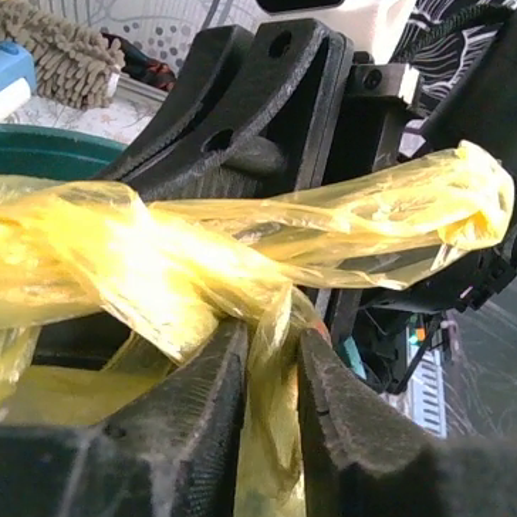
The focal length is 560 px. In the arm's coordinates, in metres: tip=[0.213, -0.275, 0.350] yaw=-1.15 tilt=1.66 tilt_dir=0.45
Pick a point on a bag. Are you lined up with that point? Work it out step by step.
Bag: at (273, 408)
Going straight down, the gripper lands at: (269, 331)
Offset right in the picture ≈ 0.000 m
Offset up in the picture ≈ -0.025 m
Picture right, in the arm's axes = (cos(yaw), sin(yaw)) = (cos(-1.15), sin(-1.15)) = (0.408, -0.913)
Picture up, in the arm's axes = (-sin(yaw), cos(yaw)) = (0.913, 0.408)
Move = offset right × picture right + offset up × picture up = 0.000 × (0.408, -0.913) + (-0.025) × (0.913, 0.408) = (-0.023, -0.010) m
Target = tip + move = (0.213, -0.275) + (-0.023, -0.010) = (0.190, -0.285) m
Length of the move = √((-0.023)² + (-0.010)²) = 0.025 m
Lined up (within 0.02 m)? 0.025 ≥ 0.02, so no
